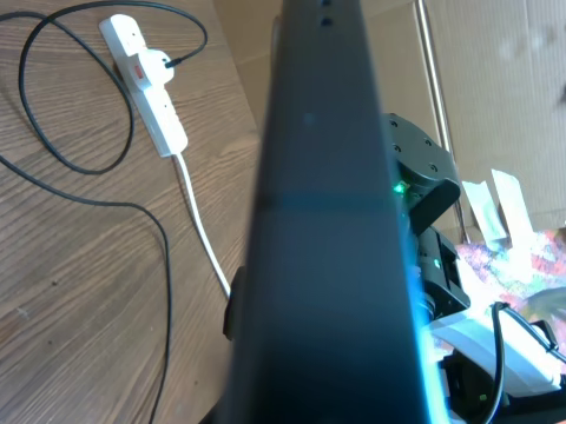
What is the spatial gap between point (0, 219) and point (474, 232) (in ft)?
3.254

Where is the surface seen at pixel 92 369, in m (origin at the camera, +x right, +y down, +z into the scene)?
(-0.205, 0.170, 0.410)

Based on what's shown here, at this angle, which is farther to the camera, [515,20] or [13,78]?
[515,20]

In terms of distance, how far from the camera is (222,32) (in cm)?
91.7

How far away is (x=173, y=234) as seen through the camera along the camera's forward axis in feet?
1.925

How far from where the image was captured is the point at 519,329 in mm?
366

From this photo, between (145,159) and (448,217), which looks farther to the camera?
(448,217)

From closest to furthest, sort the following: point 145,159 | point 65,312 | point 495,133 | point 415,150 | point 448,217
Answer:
point 415,150 < point 65,312 < point 145,159 < point 495,133 < point 448,217

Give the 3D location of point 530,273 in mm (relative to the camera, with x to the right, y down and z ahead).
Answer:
(654, 164, 1004)

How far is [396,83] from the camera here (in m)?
0.884

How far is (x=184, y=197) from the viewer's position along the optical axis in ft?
2.080

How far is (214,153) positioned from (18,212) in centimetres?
42.1

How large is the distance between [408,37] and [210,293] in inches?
27.06

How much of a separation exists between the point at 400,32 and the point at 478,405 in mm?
745

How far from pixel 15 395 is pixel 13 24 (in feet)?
1.227

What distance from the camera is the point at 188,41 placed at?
29.59 inches

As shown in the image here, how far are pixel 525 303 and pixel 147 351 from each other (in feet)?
3.292

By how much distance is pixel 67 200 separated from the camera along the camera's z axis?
16.71 inches

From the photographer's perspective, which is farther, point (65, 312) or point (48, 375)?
point (65, 312)

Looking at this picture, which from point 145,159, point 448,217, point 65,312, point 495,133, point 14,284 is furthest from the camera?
point 448,217

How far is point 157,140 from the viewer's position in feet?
1.916

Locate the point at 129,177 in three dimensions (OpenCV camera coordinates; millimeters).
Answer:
(-210, -47, 522)

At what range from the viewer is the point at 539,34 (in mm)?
787
